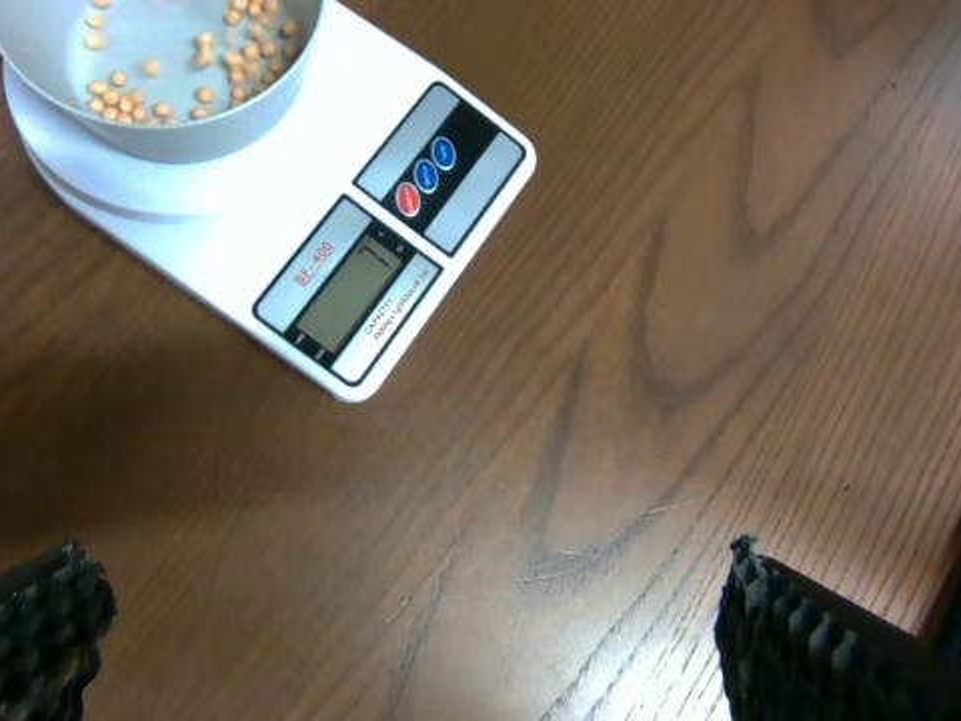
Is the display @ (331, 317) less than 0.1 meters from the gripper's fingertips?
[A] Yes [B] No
B
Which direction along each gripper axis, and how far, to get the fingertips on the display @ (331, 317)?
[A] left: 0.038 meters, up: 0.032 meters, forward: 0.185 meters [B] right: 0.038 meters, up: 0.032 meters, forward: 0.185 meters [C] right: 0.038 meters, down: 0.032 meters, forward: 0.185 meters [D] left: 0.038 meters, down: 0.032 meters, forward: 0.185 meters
D
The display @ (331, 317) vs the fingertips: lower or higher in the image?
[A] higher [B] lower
A
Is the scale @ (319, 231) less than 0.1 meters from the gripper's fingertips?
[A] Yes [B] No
B
